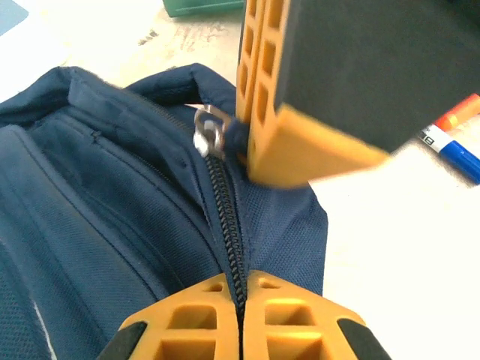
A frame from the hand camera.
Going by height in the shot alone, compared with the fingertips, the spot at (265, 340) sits lower.
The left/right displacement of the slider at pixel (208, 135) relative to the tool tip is 10 mm to the left.
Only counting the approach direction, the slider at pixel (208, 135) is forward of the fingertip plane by 18 mm.
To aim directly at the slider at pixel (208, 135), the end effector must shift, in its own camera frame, up.
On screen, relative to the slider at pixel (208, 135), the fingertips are lower.
